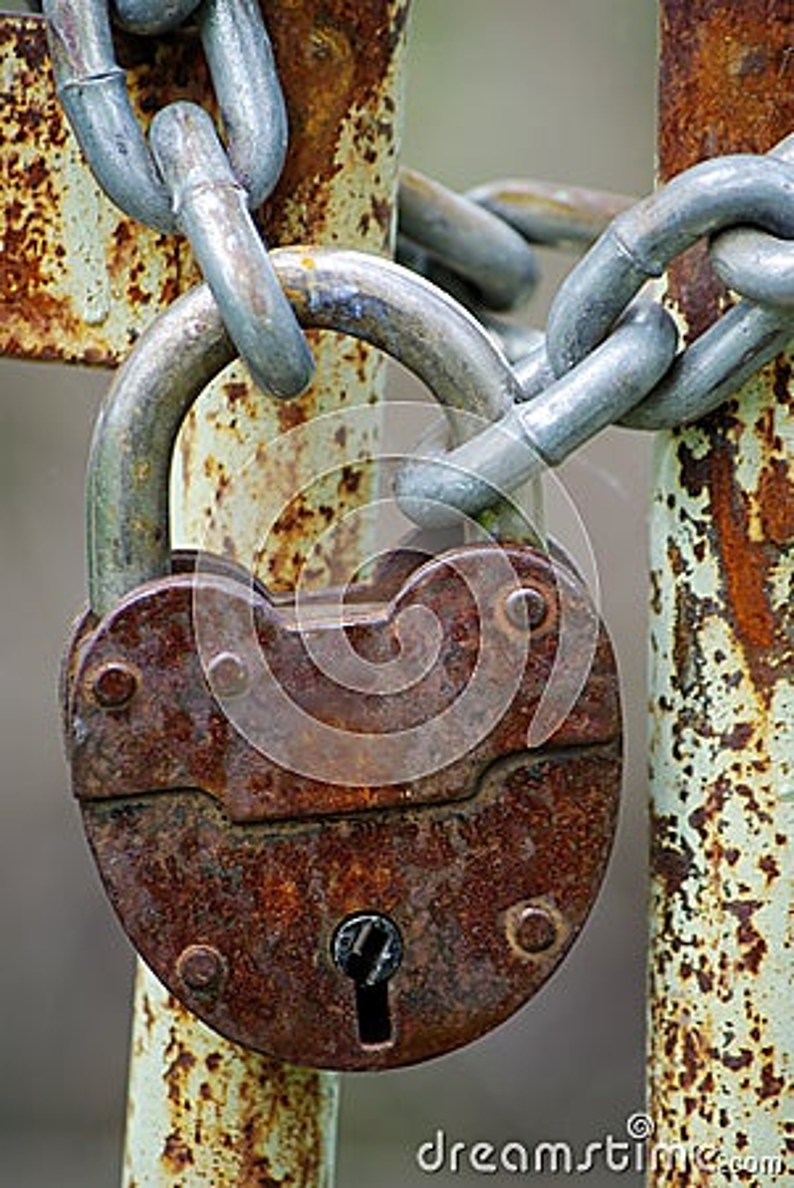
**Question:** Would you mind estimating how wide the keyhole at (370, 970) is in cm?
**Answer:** 0.9

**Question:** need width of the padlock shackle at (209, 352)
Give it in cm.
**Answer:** 5.8

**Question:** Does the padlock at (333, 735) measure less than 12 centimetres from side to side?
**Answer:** Yes

